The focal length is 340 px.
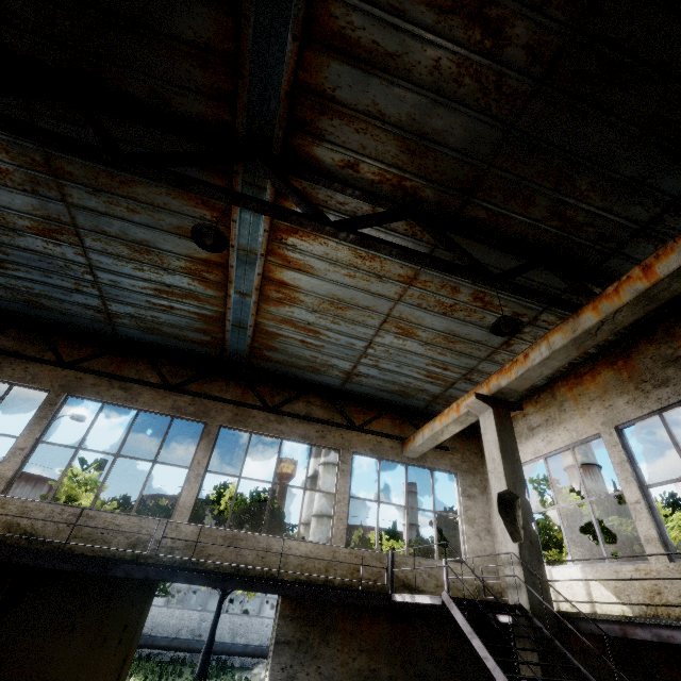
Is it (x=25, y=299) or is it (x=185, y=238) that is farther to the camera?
(x=25, y=299)

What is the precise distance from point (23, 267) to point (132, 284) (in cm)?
258

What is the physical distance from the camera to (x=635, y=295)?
198 inches

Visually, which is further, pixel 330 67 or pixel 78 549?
pixel 78 549

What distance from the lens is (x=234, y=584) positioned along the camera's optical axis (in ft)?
20.0

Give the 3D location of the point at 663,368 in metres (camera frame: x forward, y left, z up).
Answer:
(7.14, -6.78, -0.59)

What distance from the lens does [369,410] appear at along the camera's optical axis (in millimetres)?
11703

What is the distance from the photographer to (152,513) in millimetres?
20844

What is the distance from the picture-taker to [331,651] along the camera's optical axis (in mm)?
7828

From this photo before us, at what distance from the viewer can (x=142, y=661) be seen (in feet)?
66.3

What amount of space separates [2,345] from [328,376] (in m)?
9.18

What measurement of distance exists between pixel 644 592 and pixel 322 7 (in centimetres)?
1102

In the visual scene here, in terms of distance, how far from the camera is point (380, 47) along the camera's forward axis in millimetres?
4500

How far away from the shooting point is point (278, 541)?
8.74 m

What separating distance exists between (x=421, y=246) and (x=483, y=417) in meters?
4.04

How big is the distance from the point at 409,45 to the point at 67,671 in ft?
40.5

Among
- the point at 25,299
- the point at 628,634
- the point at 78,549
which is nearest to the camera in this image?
the point at 628,634

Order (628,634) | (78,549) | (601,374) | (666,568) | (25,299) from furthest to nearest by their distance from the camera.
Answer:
(25,299), (601,374), (78,549), (666,568), (628,634)

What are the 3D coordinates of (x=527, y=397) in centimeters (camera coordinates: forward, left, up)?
(1060, -581, -177)

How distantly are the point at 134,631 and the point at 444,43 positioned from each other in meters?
12.0

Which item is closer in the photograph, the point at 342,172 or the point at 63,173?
the point at 342,172

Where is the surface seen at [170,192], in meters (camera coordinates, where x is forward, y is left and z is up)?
(6.46, 3.22, 2.82)

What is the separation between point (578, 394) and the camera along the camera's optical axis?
891cm
